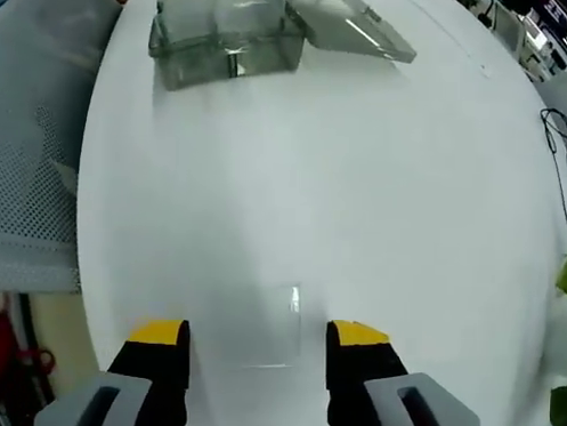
What distance is the tabletop at (236, 165) from the camera at? Reply in plain English.

I'd estimate 14.9 centimeters.

Calculate the distance from the spot at pixel (349, 208) to the tabletop at (236, 165). Reply in plain English.

Estimated: 7.7 centimeters.

Based on this photo, what's the distance between the spot at pixel (427, 187) and the spot at pixel (398, 183)? Reply in plain English.

Roughly 2.9 centimeters in a straight line.

I need the actual distance from the spot at pixel (322, 139) to the spot at pixel (290, 270), not the on-screen one. Reply in plain English.

Looks like 9.1 centimeters.

distance from the spot at pixel (299, 49) to the spot at pixel (126, 155)? Reply in plain English.

Roughly 15.1 centimeters in a straight line.

